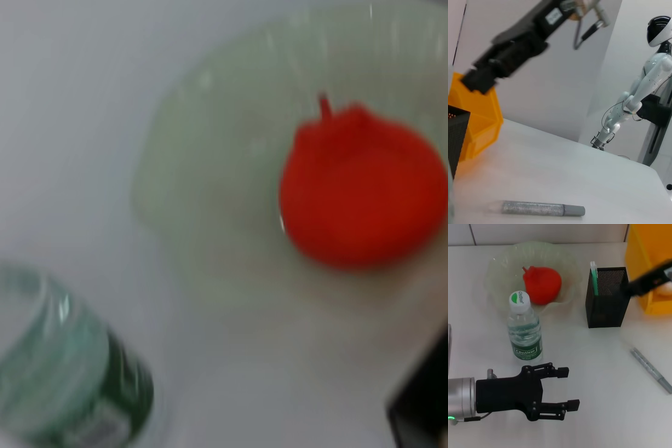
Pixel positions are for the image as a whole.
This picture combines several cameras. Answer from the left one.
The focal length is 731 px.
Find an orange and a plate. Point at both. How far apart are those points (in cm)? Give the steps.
Orange: at (365, 189), depth ~ 33.9 cm
Plate: at (199, 144), depth ~ 41.6 cm
Offset in the image plane ~ 8.9 cm
Depth offset = 41.6 - 33.9 = 7.7 cm
Total distance = sqrt(offset in the image plane**2 + depth offset**2) = sqrt(8.9**2 + 7.7**2) = 11.8 cm
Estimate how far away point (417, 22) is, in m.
0.427
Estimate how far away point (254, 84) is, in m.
0.431
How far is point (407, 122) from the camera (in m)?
0.423
